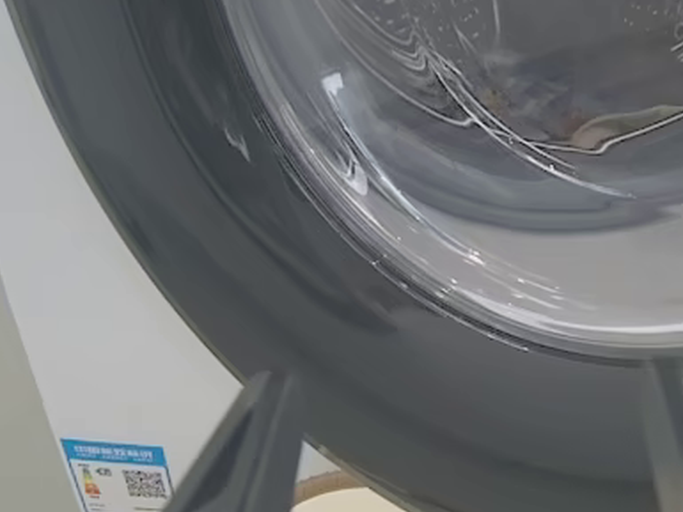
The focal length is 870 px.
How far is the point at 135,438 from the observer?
532 millimetres

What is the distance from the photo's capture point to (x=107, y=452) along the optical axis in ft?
1.784

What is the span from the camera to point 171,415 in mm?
517

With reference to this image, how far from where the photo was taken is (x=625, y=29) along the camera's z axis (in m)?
0.404

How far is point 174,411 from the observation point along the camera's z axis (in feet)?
1.689

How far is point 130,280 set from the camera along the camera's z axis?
1.536 feet
